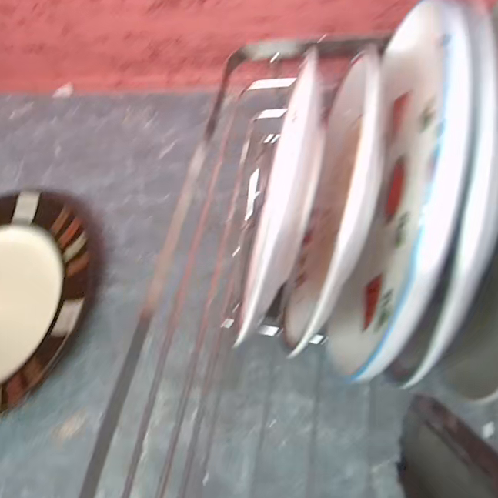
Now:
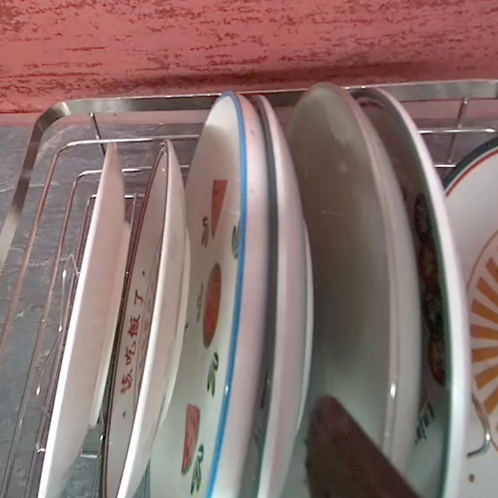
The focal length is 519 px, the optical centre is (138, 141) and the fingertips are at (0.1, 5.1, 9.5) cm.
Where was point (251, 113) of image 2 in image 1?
[455, 3]
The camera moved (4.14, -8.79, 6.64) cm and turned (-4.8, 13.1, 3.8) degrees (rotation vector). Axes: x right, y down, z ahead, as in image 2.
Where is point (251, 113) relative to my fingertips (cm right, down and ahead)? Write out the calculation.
In image 1: (455, 3)
Lens distortion: small
Corrected for the turn = (455, 3) rotated by (4.8, -13.1, -3.8) degrees = (306, -44)
Parallax in y = -44 − 113 = -157 px
Pixels from centre = -44 − 141 = -185 px
Depth = (focal length × move down − pixels from centre × move ahead) / parallax = (519 × (-8.79) − (-185) × 6.64) / (-157) = (-4562.01 − (-1228.4)) / (-157) = -3333.61 / (-157) = 21.2 cm
Right of the camera = (x − centre x) × depth / focal length = (251 − 138) × 21.2 / 519 = 4.6 cm
Down from the camera = (y − centre y) × depth / focal length = (113 − 141) × 21.2 / 519 = -1.1 cm
From the fingertips = (right, down, depth) − fingertips = (4.6, -1.1, 21.2) − (0.1, 5.1, 9.5) = (4.5, -6.2, 11.7) cm
If I closed now, would that point be between the fingertips? no
